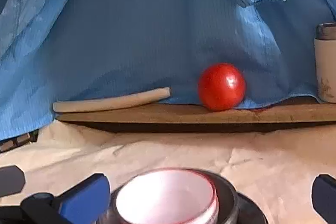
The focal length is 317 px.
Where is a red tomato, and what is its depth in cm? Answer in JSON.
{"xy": [222, 86], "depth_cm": 45.4}
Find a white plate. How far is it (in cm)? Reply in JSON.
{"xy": [168, 204], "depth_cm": 25.9}
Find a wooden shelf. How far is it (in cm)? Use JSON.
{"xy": [292, 113], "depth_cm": 42.3}
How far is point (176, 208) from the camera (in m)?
0.252
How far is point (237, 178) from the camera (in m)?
0.402
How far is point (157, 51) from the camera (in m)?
0.549
